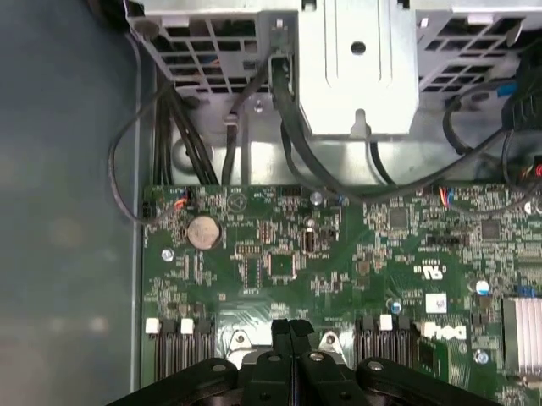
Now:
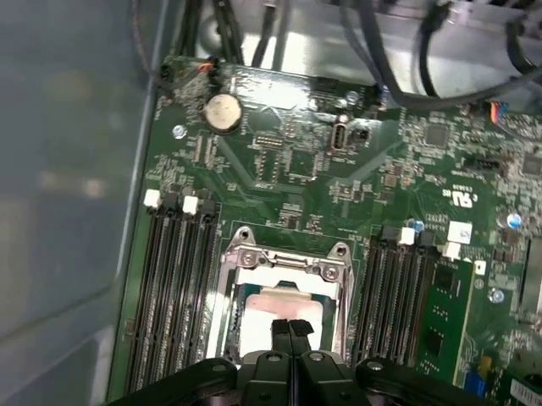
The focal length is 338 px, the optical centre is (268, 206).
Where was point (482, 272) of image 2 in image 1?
[464, 337]
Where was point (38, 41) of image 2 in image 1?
[36, 264]
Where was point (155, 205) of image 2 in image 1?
[155, 331]
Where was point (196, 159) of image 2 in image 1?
[186, 277]
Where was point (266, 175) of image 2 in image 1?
[251, 281]
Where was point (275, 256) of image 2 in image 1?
hidden
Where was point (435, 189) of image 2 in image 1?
[406, 267]
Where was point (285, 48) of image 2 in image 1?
[251, 156]
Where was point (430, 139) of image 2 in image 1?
[393, 222]
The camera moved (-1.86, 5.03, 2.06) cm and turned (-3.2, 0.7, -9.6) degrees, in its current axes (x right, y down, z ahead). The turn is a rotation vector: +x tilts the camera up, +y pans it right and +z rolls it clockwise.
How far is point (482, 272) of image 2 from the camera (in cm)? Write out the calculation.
Match in image 1: (464, 337)
Lens distortion: small
With the camera's turn undone = (464, 337) rotated by (3.2, -0.7, 9.6) degrees = (432, 344)
Shift in y = 344 − 272 = 72 px
Pixels from centre = 344 − 206 = 138 px
Depth = (focal length × move down − pixels from centre × move ahead) / shift = (338 × 5.03 − 138 × 2.06) / 72 = (1700.14 − 284.28) / 72 = 1415.86 / 72 = 19.7 cm
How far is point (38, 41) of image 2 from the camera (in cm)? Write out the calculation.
Match in image 1: (36, 264)
Lens distortion: small
With the camera's turn undone = (36, 264) rotated by (3.2, -0.7, 9.6) degrees = (26, 205)
Shift in y = 205 − 41 = 164 px
Pixels from centre = 205 − 206 = -1 px
Depth = (focal length × move down − pixels from centre × move ahead) / shift = (338 × 5.03 − (-1) × 2.06) / 164 = (1700.14 − (-2.06)) / 164 = 1702.2 / 164 = 10.4 cm
